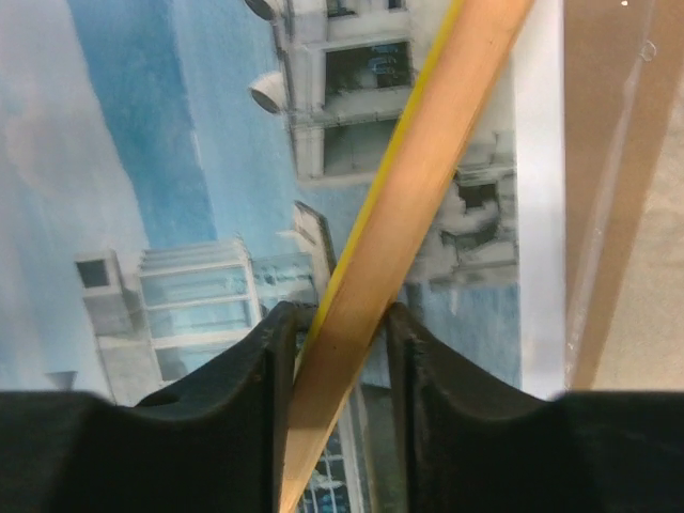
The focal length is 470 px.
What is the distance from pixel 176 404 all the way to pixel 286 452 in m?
0.085

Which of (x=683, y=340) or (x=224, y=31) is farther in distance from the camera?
(x=683, y=340)

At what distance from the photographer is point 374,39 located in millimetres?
131

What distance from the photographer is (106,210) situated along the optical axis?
14.3 cm

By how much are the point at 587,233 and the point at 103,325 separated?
0.161 meters

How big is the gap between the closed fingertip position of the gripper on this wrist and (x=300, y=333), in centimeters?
1.6

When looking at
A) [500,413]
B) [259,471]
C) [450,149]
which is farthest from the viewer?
[450,149]

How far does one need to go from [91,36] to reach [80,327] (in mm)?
90

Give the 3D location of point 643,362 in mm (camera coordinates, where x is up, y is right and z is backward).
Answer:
(-38, 108, -163)

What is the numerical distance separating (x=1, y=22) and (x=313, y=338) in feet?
0.407

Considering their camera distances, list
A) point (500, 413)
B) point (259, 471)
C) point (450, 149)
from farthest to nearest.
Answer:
point (450, 149) > point (259, 471) > point (500, 413)

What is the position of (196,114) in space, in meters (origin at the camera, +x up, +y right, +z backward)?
(0.041, -0.042, -0.136)

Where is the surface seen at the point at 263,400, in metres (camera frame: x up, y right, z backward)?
(-0.029, -0.016, -0.094)

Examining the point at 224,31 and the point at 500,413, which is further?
the point at 224,31

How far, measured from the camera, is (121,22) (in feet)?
0.424

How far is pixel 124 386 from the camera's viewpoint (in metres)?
0.159

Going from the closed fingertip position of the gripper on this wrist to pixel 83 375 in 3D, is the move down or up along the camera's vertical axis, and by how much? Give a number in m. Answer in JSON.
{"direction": "down", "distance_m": 0.023}

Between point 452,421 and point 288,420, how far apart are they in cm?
7.8

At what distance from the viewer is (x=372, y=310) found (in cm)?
13.8

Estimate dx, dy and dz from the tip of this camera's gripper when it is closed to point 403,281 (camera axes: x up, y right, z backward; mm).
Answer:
(10, 20, 0)

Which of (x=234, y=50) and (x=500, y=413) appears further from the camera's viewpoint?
(x=234, y=50)

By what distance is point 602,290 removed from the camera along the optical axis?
0.154 m

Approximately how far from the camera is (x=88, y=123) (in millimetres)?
136

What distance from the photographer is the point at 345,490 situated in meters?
0.170

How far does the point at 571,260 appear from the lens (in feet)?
0.490

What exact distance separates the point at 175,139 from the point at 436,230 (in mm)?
83

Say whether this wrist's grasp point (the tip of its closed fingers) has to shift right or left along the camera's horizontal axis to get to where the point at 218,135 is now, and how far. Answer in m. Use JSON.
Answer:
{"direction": "left", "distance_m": 0.036}
